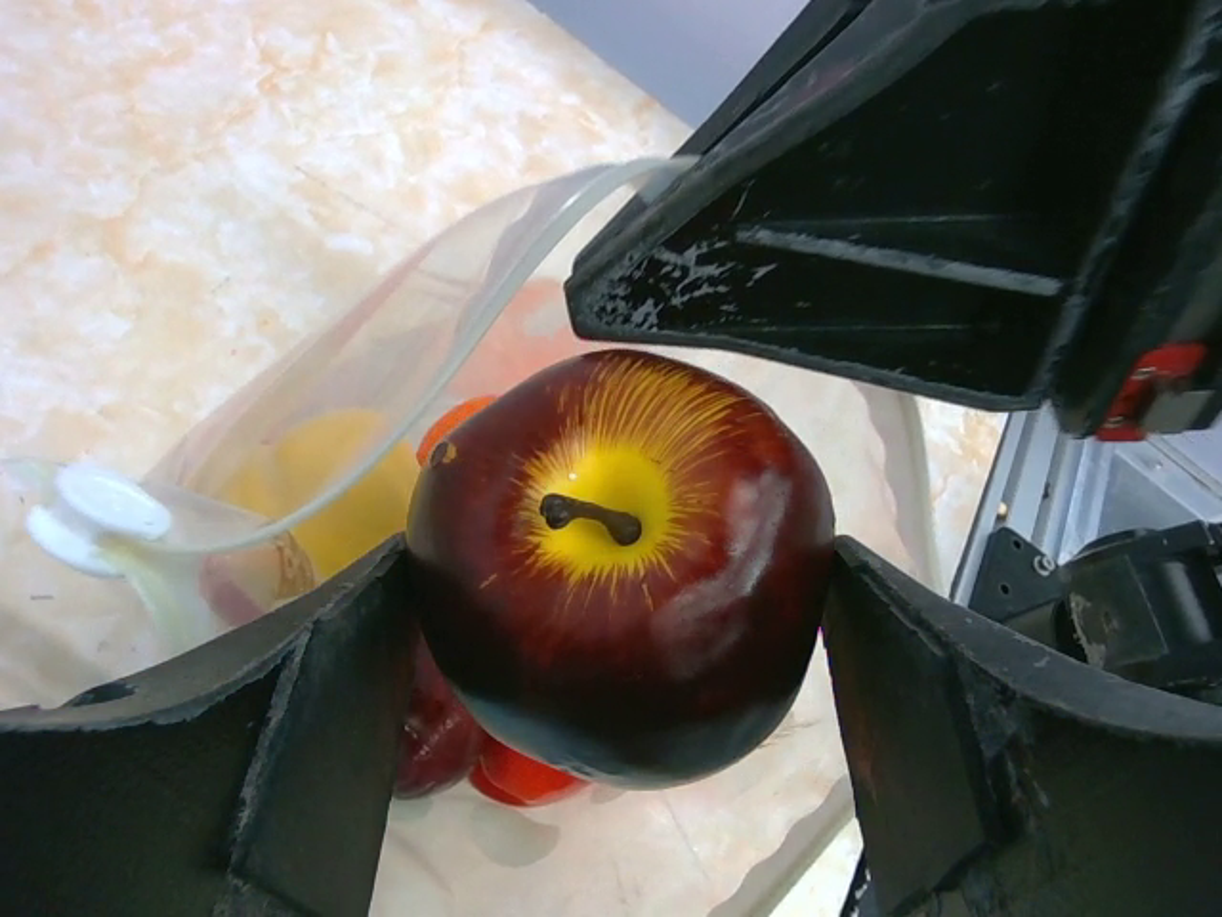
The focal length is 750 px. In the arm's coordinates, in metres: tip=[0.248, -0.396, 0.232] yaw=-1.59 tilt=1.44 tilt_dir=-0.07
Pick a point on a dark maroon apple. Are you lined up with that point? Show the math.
Dark maroon apple: at (621, 526)
Spot straight below the gripper: (625, 555)
Error right in the picture ~ -0.014 m
Error up in the picture ~ -0.013 m, ignoring height (the point only appears above the landing spot because of the viewpoint)
Picture right, in the arm's axes = (cos(yaw), sin(yaw)) = (cos(-1.59), sin(-1.59)) = (-0.019, -1.000)
Picture up, in the arm's axes = (-sin(yaw), cos(yaw)) = (1.000, -0.019)
Move = error right * picture right + error up * picture up = -0.014 * (-0.019, -1.000) + (-0.013) * (1.000, -0.019) = (-0.013, 0.014) m
Target = tip + move = (0.248, -0.396) + (-0.013, 0.014) = (0.235, -0.382) m
Distance to move = sqrt((-0.013)**2 + 0.014**2) = 0.019 m
Lined up (within 0.02 m)? 0.019 < 0.02, so yes
